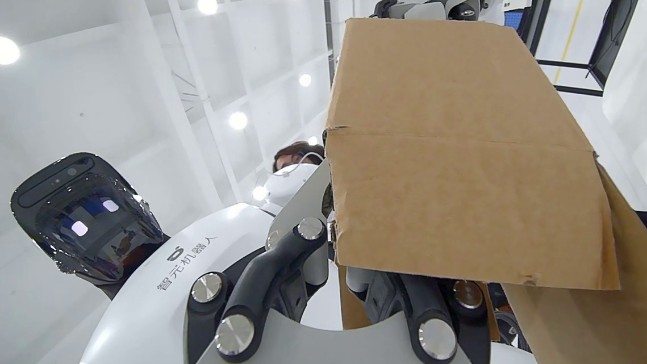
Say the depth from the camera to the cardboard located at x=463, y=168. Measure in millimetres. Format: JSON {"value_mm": 69}
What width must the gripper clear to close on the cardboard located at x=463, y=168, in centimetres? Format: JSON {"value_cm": 7.3}
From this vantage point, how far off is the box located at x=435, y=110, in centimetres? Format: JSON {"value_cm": 7.9}
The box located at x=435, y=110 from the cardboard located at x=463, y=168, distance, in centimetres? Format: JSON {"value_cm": 2.0}
